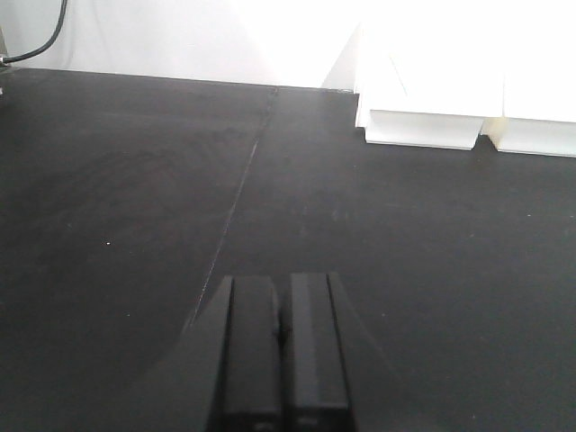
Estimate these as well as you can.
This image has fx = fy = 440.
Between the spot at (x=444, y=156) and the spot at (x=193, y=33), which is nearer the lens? Looking at the spot at (x=193, y=33) and the spot at (x=444, y=156), the camera sits closer to the spot at (x=444, y=156).
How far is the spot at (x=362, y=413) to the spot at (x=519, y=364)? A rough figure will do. In the real scene, the spot at (x=362, y=413) and the spot at (x=519, y=364) are separated by 283 millimeters, point to point.
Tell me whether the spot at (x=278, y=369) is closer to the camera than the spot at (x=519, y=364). Yes.
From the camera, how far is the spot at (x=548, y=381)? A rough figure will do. The spot at (x=548, y=381) sits 285 millimeters from the camera.
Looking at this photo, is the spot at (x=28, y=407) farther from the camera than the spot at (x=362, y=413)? Yes.
